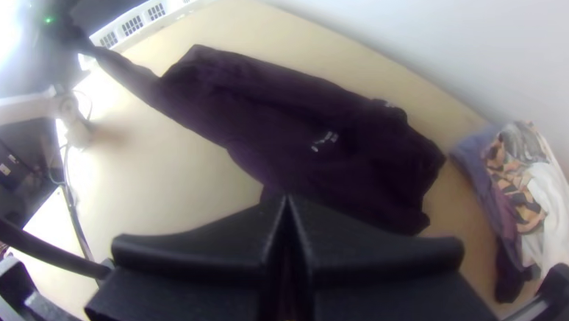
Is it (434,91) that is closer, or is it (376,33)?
(434,91)

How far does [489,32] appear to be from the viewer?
0.42 meters

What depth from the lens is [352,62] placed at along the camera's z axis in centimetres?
54.3

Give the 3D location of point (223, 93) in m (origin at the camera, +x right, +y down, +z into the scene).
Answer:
(-0.123, -0.134, 0.486)

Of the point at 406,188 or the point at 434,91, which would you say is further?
the point at 434,91

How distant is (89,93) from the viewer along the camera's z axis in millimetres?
550

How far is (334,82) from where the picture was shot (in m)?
0.51

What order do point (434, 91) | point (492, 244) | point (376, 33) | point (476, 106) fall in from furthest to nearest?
point (376, 33)
point (476, 106)
point (434, 91)
point (492, 244)

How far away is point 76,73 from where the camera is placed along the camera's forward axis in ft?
1.94

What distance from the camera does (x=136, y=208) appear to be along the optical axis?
0.38 m

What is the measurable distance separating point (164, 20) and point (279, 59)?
47.7 centimetres

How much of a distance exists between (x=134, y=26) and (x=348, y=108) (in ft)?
3.56

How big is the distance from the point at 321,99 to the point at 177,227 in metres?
0.33

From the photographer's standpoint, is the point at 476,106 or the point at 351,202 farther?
the point at 476,106

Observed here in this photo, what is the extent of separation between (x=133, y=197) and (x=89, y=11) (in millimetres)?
1548

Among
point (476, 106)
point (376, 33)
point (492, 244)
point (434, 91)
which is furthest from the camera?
point (376, 33)

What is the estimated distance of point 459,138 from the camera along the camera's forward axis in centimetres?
42.1

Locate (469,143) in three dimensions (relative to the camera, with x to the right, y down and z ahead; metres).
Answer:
(0.343, -0.023, 0.377)

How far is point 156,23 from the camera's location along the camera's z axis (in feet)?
2.22

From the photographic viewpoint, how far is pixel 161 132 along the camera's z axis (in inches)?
18.07

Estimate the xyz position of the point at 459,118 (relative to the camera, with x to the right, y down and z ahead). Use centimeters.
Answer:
(37.8, -8.2, 44.8)

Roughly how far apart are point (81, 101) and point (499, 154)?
96.1 cm

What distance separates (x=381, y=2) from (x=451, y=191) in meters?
0.60
